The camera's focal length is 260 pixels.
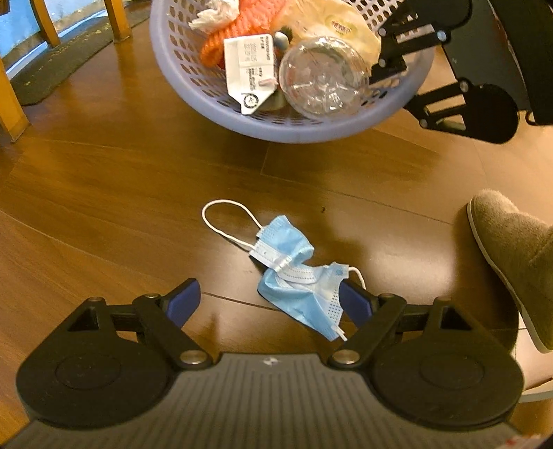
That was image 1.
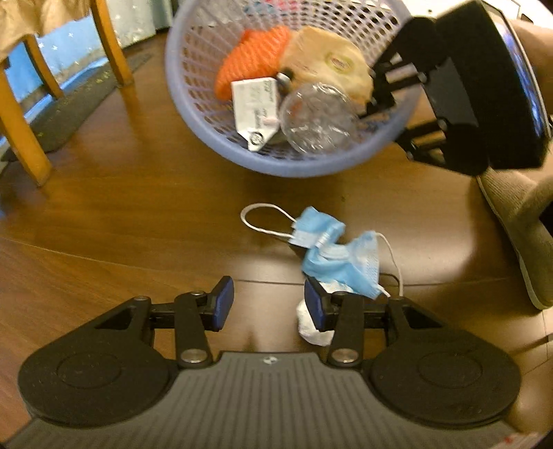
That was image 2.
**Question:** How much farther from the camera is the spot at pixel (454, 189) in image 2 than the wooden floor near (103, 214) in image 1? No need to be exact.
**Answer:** 93 millimetres

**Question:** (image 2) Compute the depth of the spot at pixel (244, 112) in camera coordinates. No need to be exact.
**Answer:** approximately 226 millimetres

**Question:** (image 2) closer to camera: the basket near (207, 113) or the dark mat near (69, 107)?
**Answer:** the basket

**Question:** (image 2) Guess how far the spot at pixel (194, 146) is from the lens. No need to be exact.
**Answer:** approximately 388 millimetres

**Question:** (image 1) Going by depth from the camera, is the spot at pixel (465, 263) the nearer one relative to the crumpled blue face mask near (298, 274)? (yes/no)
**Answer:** no

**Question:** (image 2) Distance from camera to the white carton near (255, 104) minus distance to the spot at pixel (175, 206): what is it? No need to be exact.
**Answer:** approximately -93 millimetres

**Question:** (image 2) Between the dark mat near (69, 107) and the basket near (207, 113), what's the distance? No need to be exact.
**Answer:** approximately 671 millimetres

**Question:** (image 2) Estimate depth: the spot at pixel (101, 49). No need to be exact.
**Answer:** approximately 703 millimetres

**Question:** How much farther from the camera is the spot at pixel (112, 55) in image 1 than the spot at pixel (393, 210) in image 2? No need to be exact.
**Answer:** 115 millimetres

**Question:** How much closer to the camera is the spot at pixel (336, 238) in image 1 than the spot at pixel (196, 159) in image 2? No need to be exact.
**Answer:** 108 millimetres

